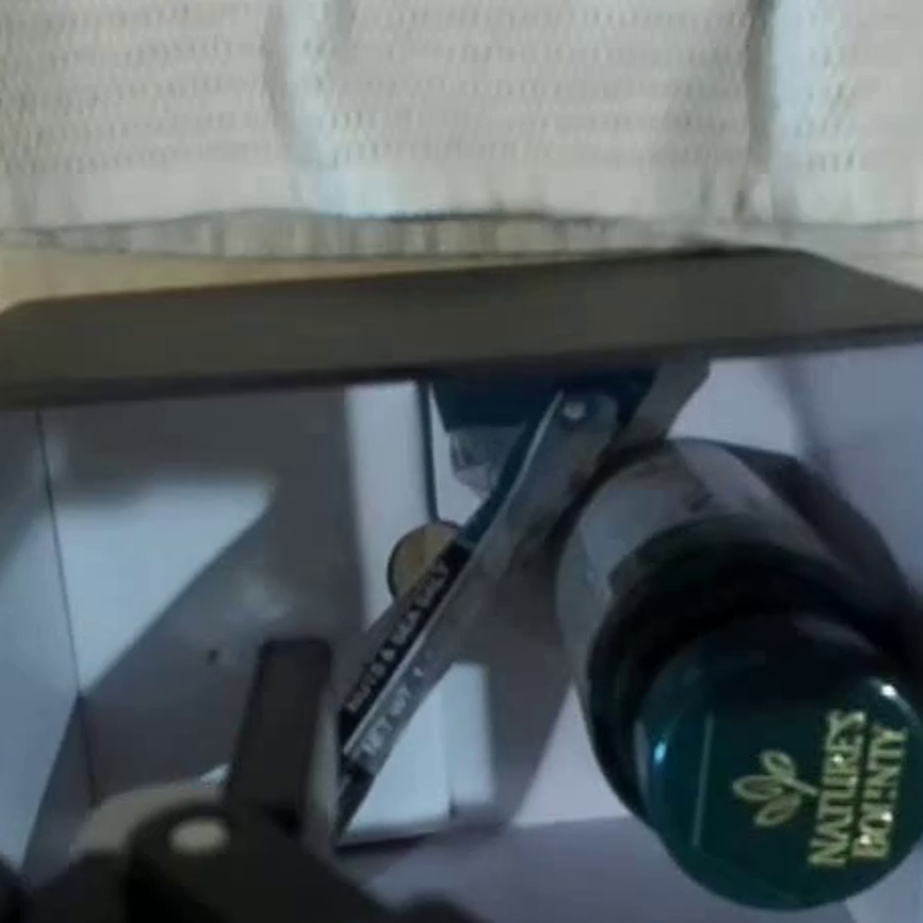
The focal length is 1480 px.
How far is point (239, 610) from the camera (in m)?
0.299
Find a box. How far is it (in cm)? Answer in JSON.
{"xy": [128, 472], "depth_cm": 29.1}
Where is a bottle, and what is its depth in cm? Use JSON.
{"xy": [758, 725], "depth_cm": 19.6}
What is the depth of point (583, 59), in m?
0.268
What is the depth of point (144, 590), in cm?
29.8
